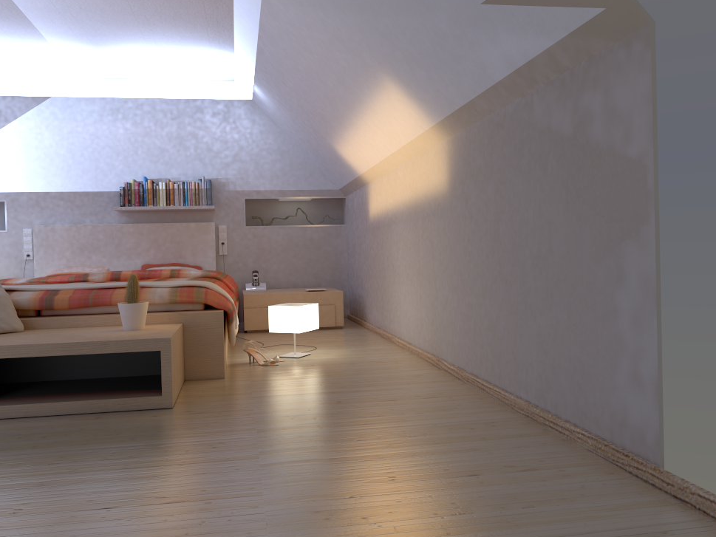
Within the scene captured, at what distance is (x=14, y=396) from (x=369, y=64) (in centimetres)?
235

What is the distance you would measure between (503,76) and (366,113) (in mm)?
1683

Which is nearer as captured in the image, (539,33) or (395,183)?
(539,33)

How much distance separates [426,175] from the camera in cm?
383

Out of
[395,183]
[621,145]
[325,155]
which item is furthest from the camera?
[325,155]

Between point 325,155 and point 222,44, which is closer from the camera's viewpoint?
point 222,44

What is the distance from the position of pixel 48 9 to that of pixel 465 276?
3443 mm

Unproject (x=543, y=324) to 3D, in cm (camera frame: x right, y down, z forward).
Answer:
(68, 21, 242)

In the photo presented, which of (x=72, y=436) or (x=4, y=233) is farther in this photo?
(x=4, y=233)

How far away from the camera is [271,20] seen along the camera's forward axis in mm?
4123

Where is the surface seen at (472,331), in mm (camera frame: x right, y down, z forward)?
(550, 302, 3157)

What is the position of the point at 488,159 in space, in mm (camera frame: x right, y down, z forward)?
(575, -480, 2899)

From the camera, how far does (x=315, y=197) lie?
21.7ft

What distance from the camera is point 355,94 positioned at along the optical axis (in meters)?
3.99

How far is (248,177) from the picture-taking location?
6.48m

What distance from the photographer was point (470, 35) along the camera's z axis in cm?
248

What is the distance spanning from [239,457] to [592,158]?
147 centimetres

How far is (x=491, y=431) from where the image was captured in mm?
2332

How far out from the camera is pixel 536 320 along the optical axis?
2.47m

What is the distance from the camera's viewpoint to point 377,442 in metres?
2.23

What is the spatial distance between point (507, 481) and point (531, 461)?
206 millimetres

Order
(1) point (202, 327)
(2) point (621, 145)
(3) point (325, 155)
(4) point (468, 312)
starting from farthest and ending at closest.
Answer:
1. (3) point (325, 155)
2. (1) point (202, 327)
3. (4) point (468, 312)
4. (2) point (621, 145)

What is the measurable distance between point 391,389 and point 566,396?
3.30ft
